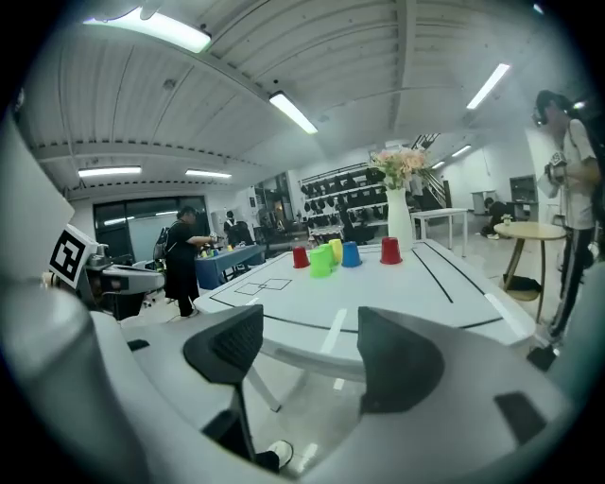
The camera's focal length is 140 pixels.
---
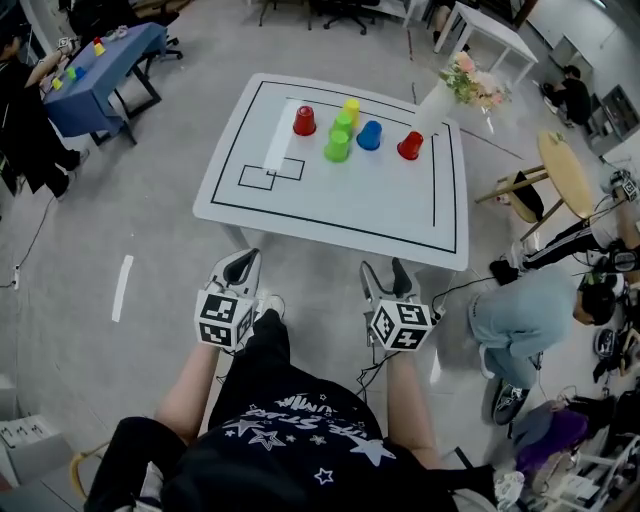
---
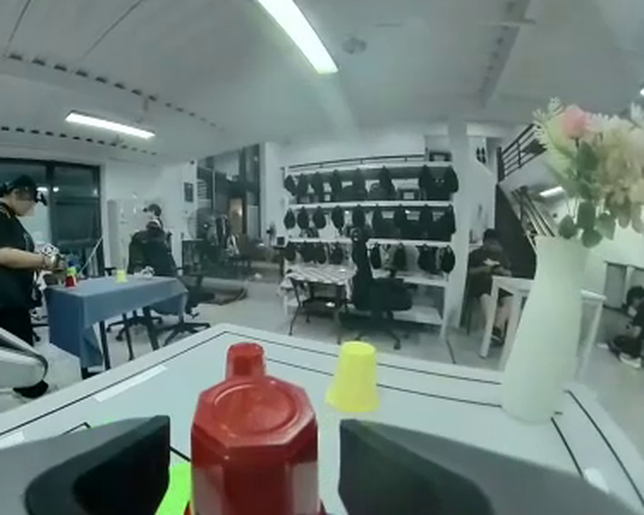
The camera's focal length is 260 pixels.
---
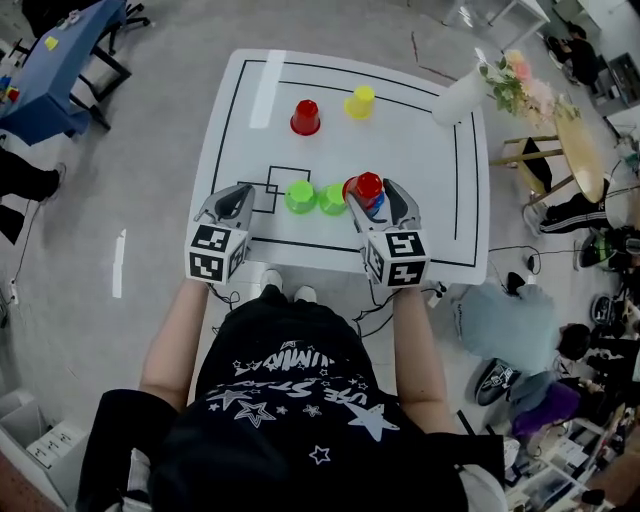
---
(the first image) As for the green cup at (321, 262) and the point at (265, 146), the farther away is the point at (265, 146).
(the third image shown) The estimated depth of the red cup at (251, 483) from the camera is 7cm.
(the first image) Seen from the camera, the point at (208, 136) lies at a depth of 202cm.
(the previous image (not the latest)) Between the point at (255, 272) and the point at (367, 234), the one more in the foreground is the point at (367, 234).
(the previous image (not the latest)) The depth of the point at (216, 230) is 498cm.
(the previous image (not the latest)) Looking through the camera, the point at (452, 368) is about 45cm away.
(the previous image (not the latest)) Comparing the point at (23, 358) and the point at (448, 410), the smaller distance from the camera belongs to the point at (23, 358).
